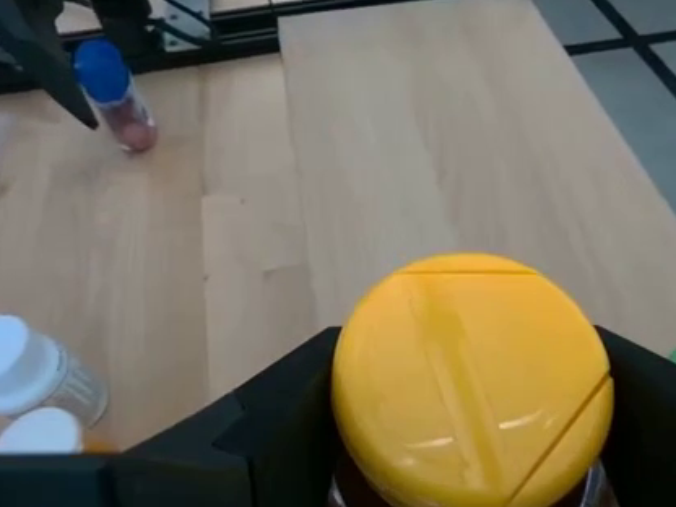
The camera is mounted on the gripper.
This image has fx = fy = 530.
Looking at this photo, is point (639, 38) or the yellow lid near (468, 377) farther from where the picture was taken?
point (639, 38)
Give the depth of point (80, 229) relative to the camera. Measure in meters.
0.492
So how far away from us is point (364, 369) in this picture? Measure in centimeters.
8.5
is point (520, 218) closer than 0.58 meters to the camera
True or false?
True
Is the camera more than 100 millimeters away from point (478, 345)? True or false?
False
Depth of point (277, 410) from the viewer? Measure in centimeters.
7.1
